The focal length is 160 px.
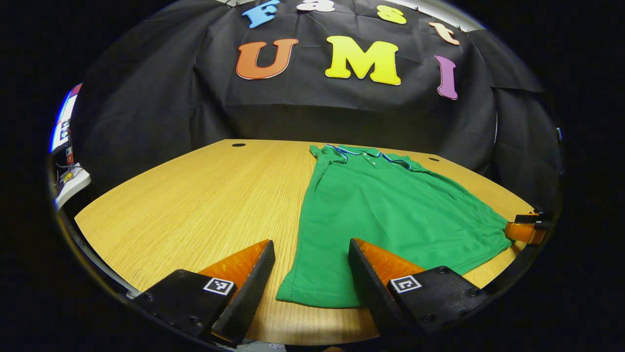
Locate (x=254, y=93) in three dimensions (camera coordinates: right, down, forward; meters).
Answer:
(-0.242, -0.415, 0.547)

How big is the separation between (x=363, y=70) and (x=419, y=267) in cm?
75.3

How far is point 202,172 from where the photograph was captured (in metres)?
0.301

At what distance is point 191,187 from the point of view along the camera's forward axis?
0.768 feet

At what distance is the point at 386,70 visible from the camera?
1.592ft

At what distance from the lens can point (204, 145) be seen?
0.630 m

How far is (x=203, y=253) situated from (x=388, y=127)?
2.451 feet

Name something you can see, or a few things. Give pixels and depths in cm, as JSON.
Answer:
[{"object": "wooden table", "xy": [195, 195], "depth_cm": 21.3}, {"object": "green polo shirt", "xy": [381, 210], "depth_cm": 20.7}]

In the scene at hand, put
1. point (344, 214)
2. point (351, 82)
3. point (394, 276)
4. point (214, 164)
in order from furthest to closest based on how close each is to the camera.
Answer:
point (351, 82), point (214, 164), point (344, 214), point (394, 276)

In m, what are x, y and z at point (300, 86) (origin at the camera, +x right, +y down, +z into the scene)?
(-0.044, -0.430, 0.539)

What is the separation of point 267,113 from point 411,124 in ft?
2.144

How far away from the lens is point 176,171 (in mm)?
294

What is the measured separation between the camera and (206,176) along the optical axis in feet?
0.930

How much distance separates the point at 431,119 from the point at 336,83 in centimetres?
51.7

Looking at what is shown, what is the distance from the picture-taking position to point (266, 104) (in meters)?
0.570

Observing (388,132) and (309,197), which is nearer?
(309,197)

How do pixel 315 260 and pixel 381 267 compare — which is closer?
pixel 381 267

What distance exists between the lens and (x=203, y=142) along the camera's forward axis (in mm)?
622
